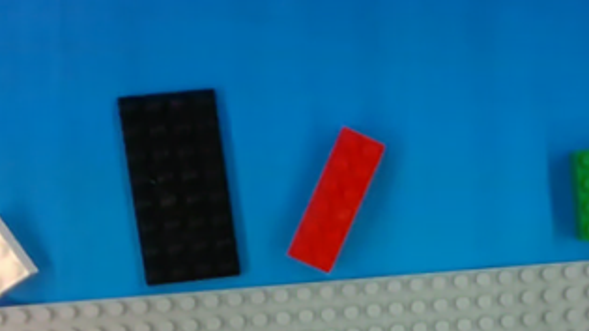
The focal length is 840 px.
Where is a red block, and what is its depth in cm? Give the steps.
Position in the image: (356, 156)
Edge pixels: (308, 264), (364, 136)
Size in pixels = sqrt((364 - 308)**2 + (264 - 136)**2) = 140 px
Physical size ~ 4.8 cm
Distance from the camera = focal length * physical size / size in pixels = 840 * 4.8 / 140 = 28.8 cm
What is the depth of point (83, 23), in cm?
28.2
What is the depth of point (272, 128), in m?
0.291
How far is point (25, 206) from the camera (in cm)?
28.7
